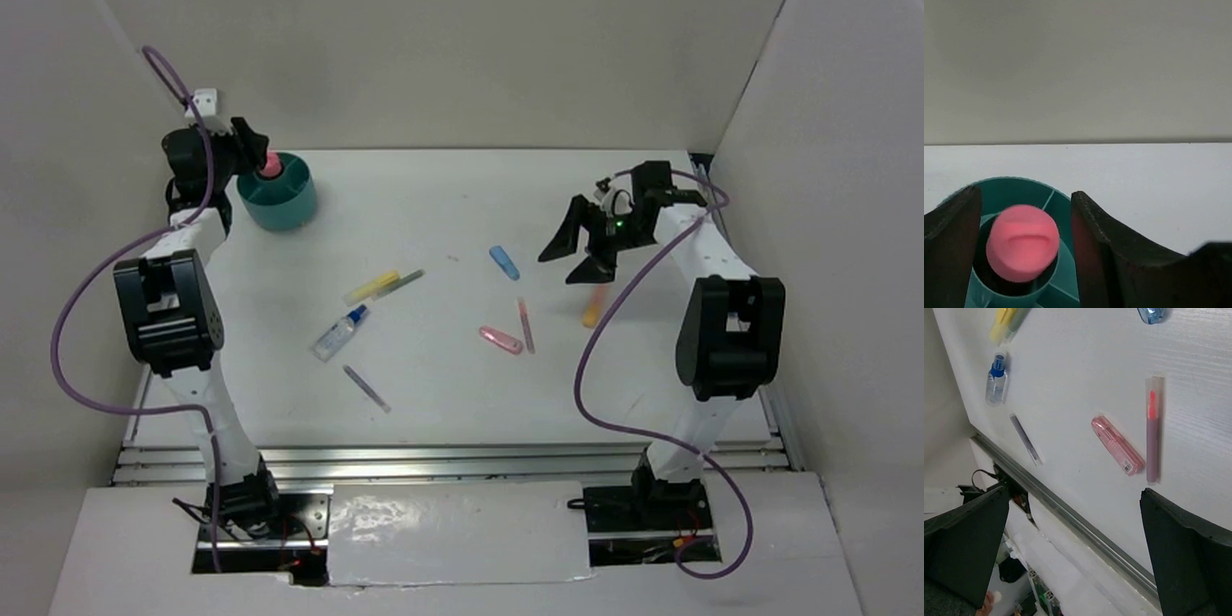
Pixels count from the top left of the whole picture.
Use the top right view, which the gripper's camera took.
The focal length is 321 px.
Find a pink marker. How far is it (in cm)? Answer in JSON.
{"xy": [1023, 241], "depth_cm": 18.6}
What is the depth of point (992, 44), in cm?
28.5
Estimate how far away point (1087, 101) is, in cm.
36.5
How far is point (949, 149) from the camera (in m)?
0.40
